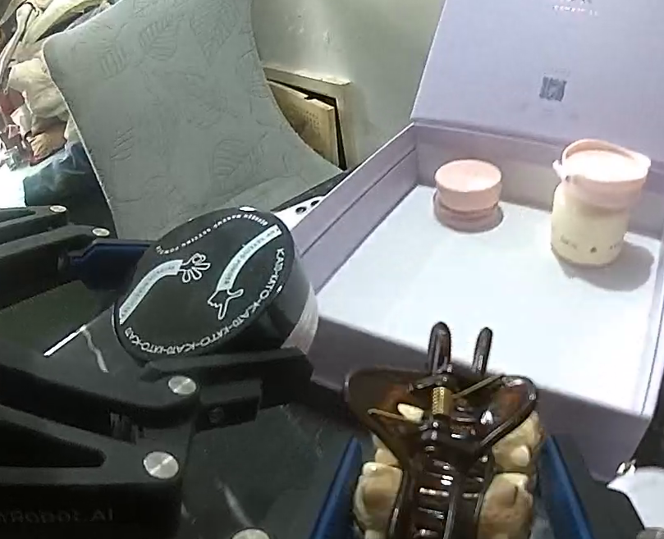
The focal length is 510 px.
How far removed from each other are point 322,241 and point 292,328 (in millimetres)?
195

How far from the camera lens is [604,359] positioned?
0.842 feet

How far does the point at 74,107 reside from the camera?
793 millimetres

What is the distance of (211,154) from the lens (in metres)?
0.94

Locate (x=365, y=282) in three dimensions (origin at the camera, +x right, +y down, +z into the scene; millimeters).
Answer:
(23, 9, 348)

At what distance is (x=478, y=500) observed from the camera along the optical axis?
0.09 meters

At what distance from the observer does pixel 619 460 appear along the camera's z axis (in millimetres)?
190

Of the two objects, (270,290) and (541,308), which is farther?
(541,308)

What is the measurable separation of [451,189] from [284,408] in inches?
7.75

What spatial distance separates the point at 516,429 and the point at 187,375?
0.08 m

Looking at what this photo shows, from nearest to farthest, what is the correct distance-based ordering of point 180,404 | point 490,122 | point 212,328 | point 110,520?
point 110,520
point 180,404
point 212,328
point 490,122

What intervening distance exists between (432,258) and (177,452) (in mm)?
279

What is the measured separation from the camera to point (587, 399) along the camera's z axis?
18.0 cm

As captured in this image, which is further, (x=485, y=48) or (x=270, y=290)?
(x=485, y=48)

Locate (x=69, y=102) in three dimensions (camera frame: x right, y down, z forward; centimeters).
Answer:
(-48.5, -29.9, 78.7)

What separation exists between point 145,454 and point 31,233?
119mm

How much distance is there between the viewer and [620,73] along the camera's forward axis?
0.32 meters

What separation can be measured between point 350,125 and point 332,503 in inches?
39.81

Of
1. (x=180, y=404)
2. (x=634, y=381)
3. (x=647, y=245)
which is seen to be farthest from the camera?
(x=647, y=245)

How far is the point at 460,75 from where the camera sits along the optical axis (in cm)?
38.9

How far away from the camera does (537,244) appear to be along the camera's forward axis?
0.34 meters

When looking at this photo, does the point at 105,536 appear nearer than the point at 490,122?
Yes

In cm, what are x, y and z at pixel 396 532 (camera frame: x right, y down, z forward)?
(1.1, 5.3, 9.1)
